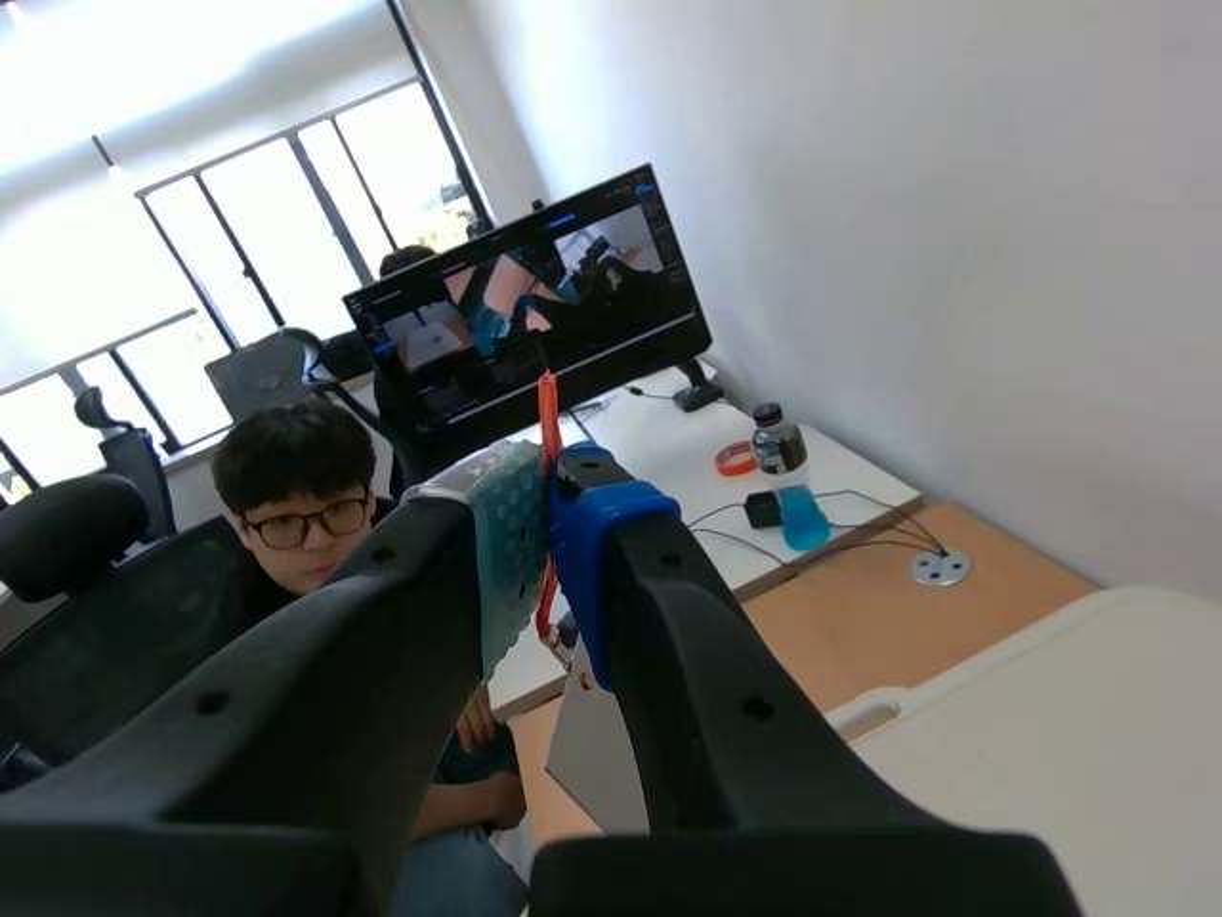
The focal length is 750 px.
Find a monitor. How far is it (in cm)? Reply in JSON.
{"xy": [579, 291], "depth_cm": 142.2}
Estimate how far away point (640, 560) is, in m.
0.093
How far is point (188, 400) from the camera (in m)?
3.280
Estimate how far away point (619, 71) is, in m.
1.613
